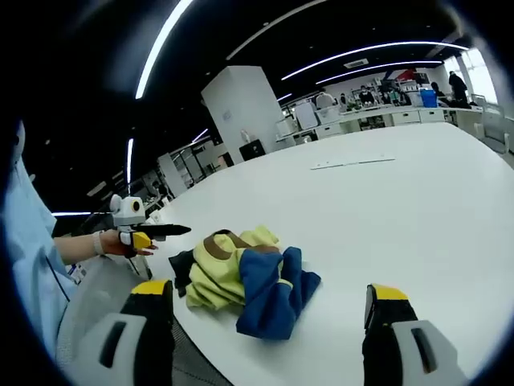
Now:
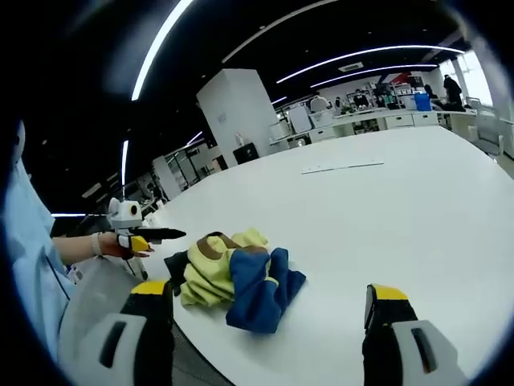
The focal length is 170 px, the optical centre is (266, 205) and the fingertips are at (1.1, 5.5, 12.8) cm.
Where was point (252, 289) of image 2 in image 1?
[266, 292]
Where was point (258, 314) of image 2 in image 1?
[271, 320]
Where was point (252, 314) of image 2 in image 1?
[265, 320]
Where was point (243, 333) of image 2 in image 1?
[255, 340]
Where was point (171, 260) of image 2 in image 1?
[176, 259]
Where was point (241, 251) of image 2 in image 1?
[251, 250]
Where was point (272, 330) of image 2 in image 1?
[286, 337]
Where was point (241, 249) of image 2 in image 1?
[251, 248]
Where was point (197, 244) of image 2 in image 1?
[203, 242]
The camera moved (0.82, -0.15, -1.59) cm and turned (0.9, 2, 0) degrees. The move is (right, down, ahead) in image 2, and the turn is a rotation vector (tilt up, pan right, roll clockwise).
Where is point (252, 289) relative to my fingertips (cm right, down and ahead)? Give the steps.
Match in image 1: (266, 292)
Lens distortion: small
With the camera's turn undone = (266, 292) rotated by (-0.9, -2, 0) degrees = (260, 295)
Disparity in x = 260 - 252 = 8 px, too small to triangulate
Estimated depth ≈ 16.0 cm
Right of the camera ≈ -1.4 cm
Down from the camera ≈ 8.7 cm
From the fingertips = (right, down, depth) - fingertips = (-1.4, 8.7, 16.0) - (1.1, 5.5, 12.8) = (-2.5, 3.2, 3.2) cm
Would closing now pinch that exact spot? no
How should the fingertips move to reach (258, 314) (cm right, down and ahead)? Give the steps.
Match in image 1: (271, 320)
Lens distortion: too large to triangulate
Estimated depth ≈ 13.8 cm
Right of the camera ≈ -0.8 cm
Down from the camera ≈ 10.5 cm
From the fingertips = (right, down, depth) - fingertips = (-0.8, 10.5, 13.8) - (1.1, 5.5, 12.8) = (-1.9, 5.0, 1.0) cm
Would closing now pinch that exact spot? no
